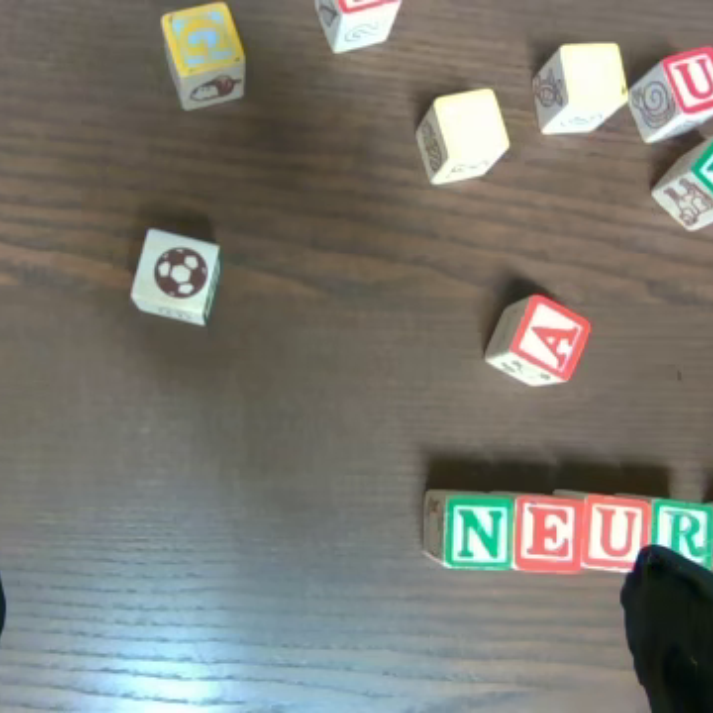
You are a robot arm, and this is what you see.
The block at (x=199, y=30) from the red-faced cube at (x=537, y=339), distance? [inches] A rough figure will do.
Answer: Approx. 8 inches
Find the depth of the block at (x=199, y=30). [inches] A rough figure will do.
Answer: Approx. 11 inches
